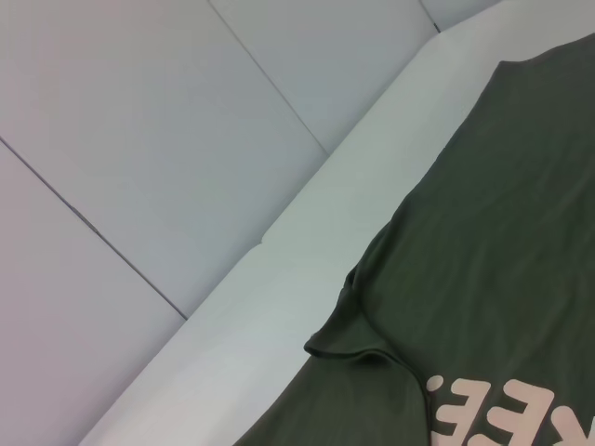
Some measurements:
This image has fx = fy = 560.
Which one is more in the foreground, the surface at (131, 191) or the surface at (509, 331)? surface at (509, 331)
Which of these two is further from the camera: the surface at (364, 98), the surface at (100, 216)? surface at (364, 98)
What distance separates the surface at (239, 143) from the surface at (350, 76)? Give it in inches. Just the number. 11
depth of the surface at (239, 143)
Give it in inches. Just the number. 36
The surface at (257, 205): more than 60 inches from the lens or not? no
